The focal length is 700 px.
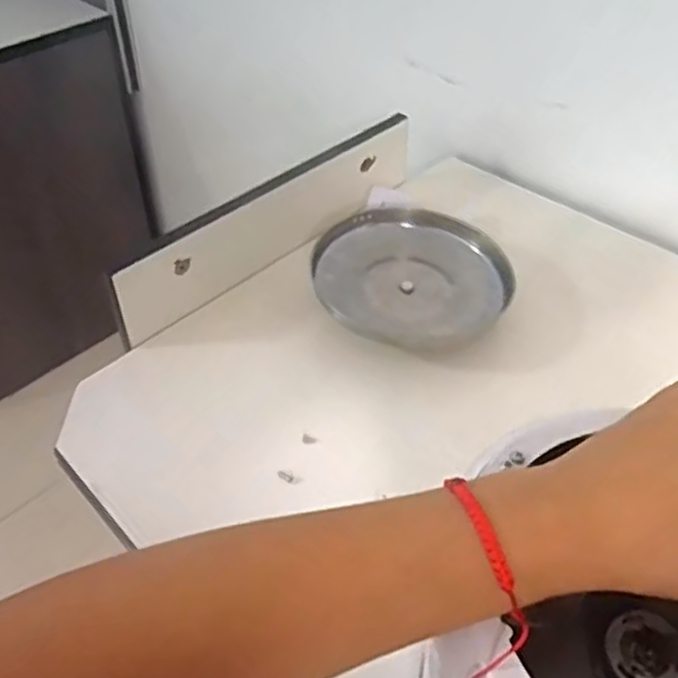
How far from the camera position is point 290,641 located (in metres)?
0.276

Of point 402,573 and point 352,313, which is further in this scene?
point 352,313

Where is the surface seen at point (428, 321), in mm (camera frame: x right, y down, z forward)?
(82, -18, 643)

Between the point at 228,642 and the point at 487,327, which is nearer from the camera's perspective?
the point at 228,642

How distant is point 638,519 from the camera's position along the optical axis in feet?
0.937

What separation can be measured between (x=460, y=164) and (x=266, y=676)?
720 mm

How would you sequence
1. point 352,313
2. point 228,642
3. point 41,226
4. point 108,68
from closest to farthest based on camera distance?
1. point 228,642
2. point 352,313
3. point 108,68
4. point 41,226

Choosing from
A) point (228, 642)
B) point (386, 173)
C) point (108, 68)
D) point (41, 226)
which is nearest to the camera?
point (228, 642)

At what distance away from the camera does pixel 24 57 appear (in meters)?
1.172

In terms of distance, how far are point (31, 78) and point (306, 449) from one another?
1006 mm

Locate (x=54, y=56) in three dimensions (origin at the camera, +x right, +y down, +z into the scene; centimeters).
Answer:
(-51.9, -51.8, 120.3)

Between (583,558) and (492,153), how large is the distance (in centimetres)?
65.6

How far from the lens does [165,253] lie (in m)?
0.621

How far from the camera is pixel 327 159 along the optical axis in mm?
728

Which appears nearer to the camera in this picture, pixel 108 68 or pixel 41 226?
pixel 108 68

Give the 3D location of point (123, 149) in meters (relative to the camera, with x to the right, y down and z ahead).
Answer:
(-0.471, -0.418, 1.475)

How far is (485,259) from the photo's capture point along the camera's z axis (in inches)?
26.24

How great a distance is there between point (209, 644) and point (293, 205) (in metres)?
0.514

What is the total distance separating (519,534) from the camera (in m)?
0.289

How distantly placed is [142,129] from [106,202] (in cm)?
19.9

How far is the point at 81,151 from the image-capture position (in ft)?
4.667

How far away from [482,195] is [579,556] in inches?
24.46

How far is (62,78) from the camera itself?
1248 mm
